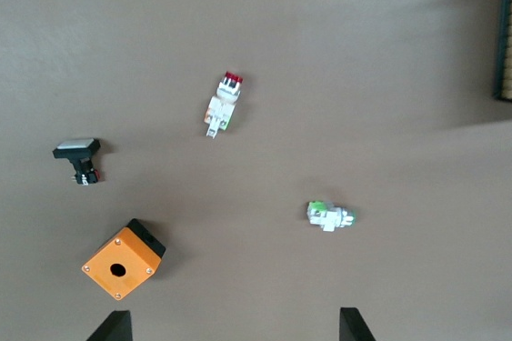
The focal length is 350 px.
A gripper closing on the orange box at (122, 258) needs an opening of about 3.8 inches.
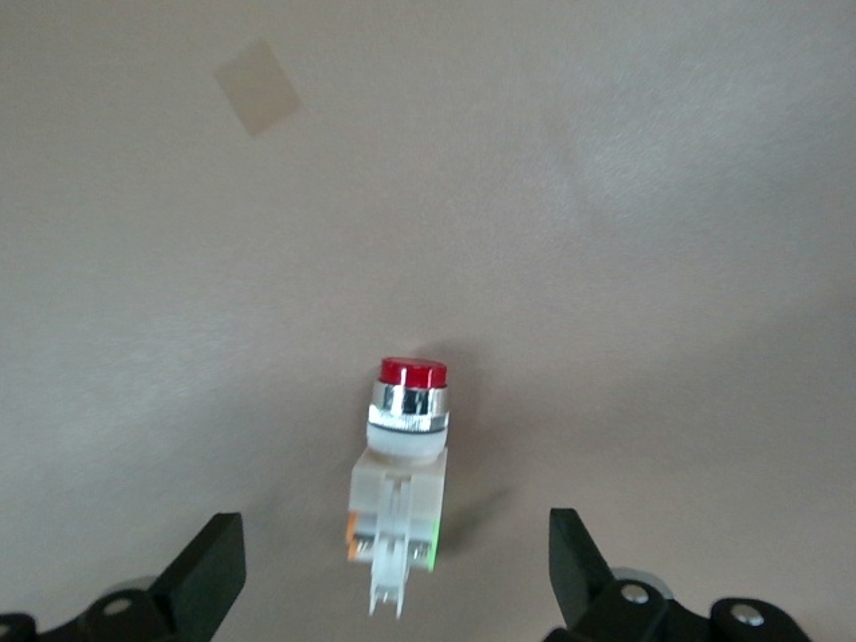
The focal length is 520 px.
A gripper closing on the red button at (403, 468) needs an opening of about 1.2 inches.
